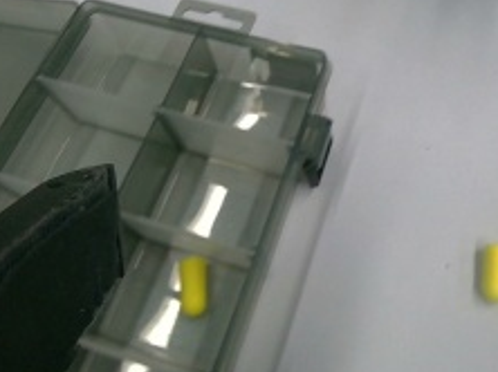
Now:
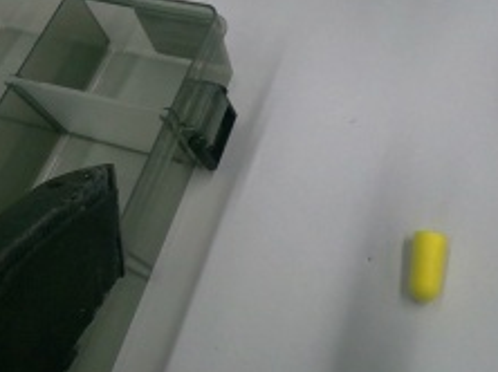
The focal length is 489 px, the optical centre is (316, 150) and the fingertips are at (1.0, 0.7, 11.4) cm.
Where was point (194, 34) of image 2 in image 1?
[302, 73]
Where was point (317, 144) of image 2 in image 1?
[399, 167]
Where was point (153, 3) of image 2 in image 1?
[268, 45]
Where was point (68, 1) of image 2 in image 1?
[197, 41]
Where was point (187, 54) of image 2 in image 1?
[292, 87]
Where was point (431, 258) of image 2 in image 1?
out of view
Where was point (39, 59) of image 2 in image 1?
[176, 91]
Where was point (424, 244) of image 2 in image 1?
[494, 254]
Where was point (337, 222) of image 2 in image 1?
[419, 234]
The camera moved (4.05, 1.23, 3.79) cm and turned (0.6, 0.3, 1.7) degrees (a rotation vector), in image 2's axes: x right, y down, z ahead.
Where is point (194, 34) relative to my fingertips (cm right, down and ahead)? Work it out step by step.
Match in image 1: (302, 73)
Lens distortion: small
With the camera's turn undone = (302, 73) rotated by (-0.6, -0.3, -1.7) degrees = (297, 79)
Disparity in x = 297 - 194 = 103 px
Pixels from centre = 297 - 316 = -19 px
Depth = (focal length * move right - pixels from centre * move ahead) / disparity = (489 * 4.05 - (-19) * 3.79) / 103 = (1980.45 - (-72.01)) / 103 = 2052.46 / 103 = 19.9 cm
Right of the camera = (x - centre x) * depth / focal length = (194 - 316) * 19.9 / 489 = -5.0 cm
Down from the camera = (y - centre y) * depth / focal length = (34 - 150) * 19.9 / 489 = -4.7 cm
From the fingertips = (right, down, depth) - fingertips = (-5.0, -4.7, 19.9) - (1.0, 0.7, 11.4) = (-6.0, -5.4, 8.5) cm
Is that point where the fingertips would close? no
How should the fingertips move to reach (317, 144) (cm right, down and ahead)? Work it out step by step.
Match in image 1: (399, 167)
Lens distortion: small
With the camera's turn undone = (399, 167) rotated by (-0.6, -0.3, -1.7) degrees = (397, 170)
Disparity in x = 397 - 317 = 80 px
Pixels from centre = 397 - 316 = 81 px
Depth = (focal length * move right - pixels from centre * move ahead) / disparity = (489 * 4.05 - 81 * 3.79) / 80 = (1980.45 - 306.99) / 80 = 1673.46 / 80 = 20.9 cm
Right of the camera = (x - centre x) * depth / focal length = (317 - 316) * 20.9 / 489 = 0.0 cm
Down from the camera = (y - centre y) * depth / focal length = (144 - 150) * 20.9 / 489 = -0.3 cm
From the fingertips = (right, down, depth) - fingertips = (0.0, -0.3, 20.9) - (1.0, 0.7, 11.4) = (-1.0, -1.0, 9.5) cm
Is that point where the fingertips would close? no
